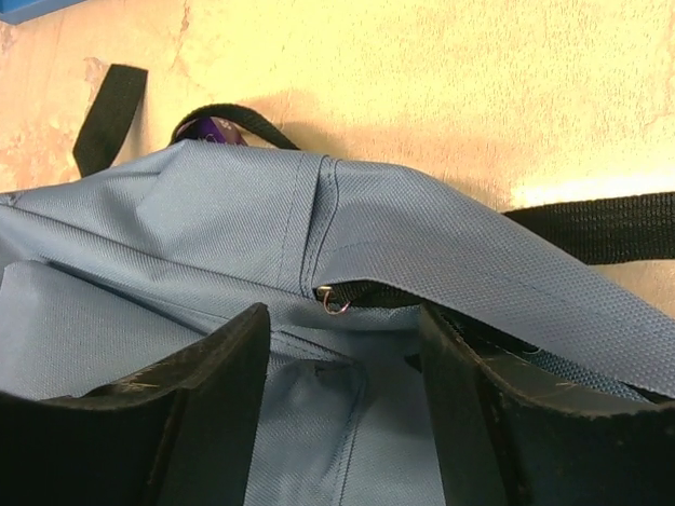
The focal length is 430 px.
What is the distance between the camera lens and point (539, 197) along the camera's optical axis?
0.556 feet

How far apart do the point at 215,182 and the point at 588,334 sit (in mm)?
139

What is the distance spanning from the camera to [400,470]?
0.514 ft

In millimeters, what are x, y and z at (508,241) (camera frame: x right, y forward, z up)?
(48, 119, 3)

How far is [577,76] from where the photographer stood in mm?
161

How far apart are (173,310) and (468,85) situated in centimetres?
15.6

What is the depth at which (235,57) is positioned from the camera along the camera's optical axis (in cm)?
23.5

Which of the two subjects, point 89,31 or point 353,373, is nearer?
point 353,373

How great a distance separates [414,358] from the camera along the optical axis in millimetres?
154

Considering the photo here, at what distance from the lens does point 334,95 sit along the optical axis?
0.209 meters

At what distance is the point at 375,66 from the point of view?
19.9 cm

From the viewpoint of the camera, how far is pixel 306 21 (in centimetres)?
21.4

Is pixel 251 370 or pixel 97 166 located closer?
pixel 251 370

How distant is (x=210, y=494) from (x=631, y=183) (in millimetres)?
170

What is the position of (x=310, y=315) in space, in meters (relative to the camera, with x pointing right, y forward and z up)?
(-0.010, 0.153, -0.023)

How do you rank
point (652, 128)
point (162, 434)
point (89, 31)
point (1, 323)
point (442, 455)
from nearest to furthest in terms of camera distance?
1. point (162, 434)
2. point (442, 455)
3. point (652, 128)
4. point (1, 323)
5. point (89, 31)

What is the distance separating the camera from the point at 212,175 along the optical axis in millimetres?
172

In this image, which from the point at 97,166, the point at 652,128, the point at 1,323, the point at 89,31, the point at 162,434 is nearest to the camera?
the point at 162,434

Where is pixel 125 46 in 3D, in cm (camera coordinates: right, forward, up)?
(-13.5, 27.5, 13.2)

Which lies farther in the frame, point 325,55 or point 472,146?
point 325,55

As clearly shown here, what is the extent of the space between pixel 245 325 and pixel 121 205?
0.106m

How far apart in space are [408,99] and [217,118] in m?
0.093

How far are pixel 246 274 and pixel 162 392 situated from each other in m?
0.096
